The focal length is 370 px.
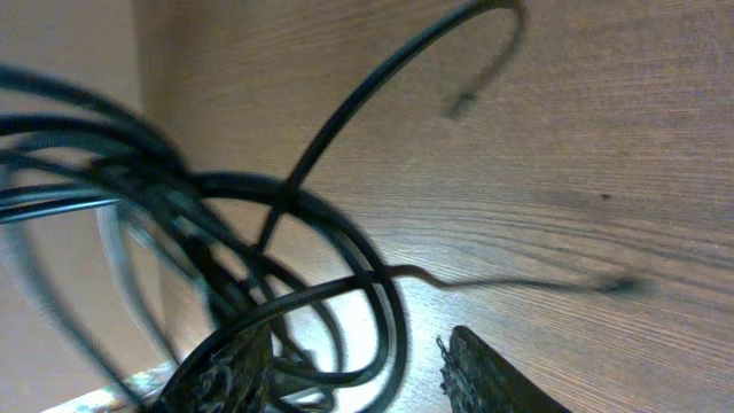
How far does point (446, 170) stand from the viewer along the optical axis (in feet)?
0.889

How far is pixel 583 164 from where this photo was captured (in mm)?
209

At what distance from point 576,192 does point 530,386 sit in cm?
18.1

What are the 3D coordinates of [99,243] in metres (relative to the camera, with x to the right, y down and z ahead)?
(-0.508, 0.073, 0.708)

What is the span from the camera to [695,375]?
0.186 m

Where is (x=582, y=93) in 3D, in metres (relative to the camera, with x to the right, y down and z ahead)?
(0.121, -0.062, 0.205)

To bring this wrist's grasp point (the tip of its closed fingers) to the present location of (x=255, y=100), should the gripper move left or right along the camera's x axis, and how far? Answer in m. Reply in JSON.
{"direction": "left", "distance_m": 0.129}

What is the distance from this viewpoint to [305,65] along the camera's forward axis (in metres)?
0.368

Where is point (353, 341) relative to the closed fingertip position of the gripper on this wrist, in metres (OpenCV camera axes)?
(-0.010, 0.100, 0.274)

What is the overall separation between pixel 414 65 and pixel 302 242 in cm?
22.2

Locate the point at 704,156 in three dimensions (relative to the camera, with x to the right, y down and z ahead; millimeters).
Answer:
(160, -23, 173)

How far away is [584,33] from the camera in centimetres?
20.0

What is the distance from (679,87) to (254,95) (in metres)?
0.394

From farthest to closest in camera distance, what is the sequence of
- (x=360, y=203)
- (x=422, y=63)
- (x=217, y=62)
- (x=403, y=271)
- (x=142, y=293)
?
(x=142, y=293) → (x=217, y=62) → (x=360, y=203) → (x=403, y=271) → (x=422, y=63)

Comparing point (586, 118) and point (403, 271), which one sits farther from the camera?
point (403, 271)

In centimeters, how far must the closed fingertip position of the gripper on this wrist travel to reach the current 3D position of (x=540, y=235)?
17.5

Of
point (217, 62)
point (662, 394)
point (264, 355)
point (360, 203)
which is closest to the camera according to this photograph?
point (264, 355)

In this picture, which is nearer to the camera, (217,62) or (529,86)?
(529,86)

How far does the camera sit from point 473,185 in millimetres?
258

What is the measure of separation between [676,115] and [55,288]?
88.3 cm

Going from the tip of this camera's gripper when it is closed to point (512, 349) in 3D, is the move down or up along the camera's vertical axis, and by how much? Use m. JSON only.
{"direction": "down", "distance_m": 0.063}

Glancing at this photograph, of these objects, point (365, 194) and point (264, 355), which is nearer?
point (264, 355)

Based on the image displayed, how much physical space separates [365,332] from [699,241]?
260 mm

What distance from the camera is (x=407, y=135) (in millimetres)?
292

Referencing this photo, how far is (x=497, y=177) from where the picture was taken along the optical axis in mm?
245

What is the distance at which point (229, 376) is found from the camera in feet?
0.218

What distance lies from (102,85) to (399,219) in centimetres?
67.8
